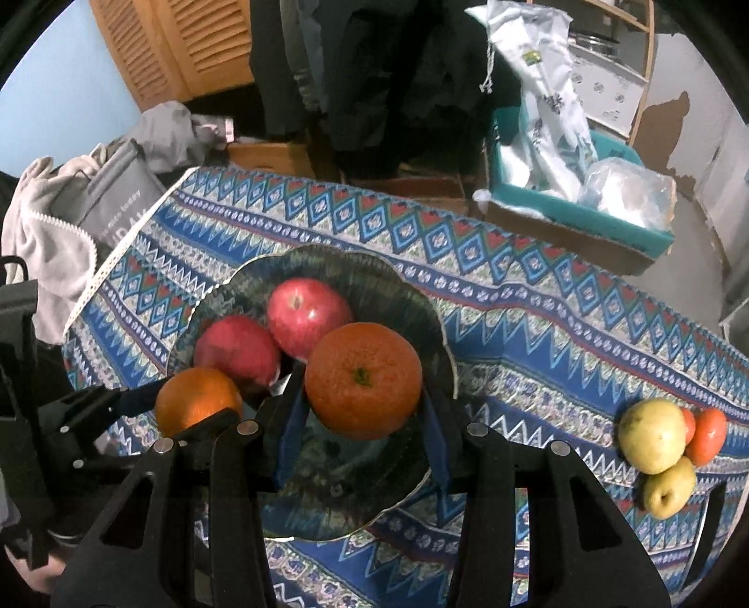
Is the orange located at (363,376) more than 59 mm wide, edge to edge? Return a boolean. false
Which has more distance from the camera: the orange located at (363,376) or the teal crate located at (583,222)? the teal crate
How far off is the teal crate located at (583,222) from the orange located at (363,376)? 41.8 cm
